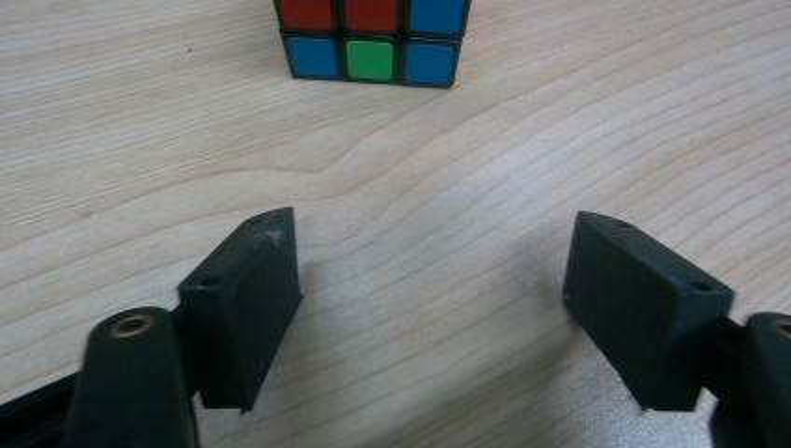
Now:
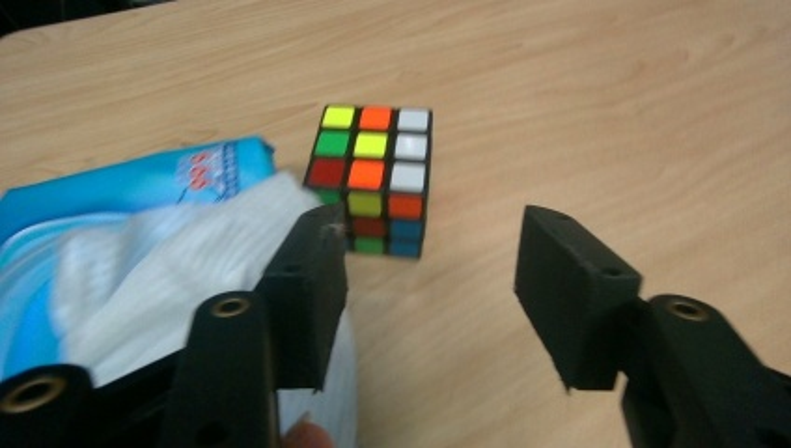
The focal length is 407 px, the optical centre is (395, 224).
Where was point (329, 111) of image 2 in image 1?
out of view
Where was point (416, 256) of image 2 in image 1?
[447, 81]
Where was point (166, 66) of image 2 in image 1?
out of view
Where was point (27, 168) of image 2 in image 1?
out of view
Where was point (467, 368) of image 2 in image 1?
[545, 241]
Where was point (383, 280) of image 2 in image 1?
[394, 117]
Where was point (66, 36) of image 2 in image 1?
out of view
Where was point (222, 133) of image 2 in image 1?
out of view
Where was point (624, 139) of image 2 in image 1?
out of view
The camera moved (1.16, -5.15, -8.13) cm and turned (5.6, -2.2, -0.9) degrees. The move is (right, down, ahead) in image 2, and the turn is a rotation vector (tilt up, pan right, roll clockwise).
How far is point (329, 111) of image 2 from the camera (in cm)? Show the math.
Same point in image 1: out of view, so can't triangulate
Depth ≈ 20.3 cm
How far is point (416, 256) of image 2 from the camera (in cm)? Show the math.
Same point in image 1: (447, 81)
Lens distortion: small
Without the rotation = (447, 81) rotated by (-5.6, 2.2, 0.9) degrees = (463, 125)
Parallax in y = 125 - 256 = -131 px
Pixels from centre = 125 - 224 = -99 px
Depth = (focal length · move down - pixels from centre · move ahead) / parallax = (407 · (-5.15) - (-99) · (-8.13)) / (-131) = (-2096.05 - 804.87) / (-131) = -2900.92 / (-131) = 22.1 cm
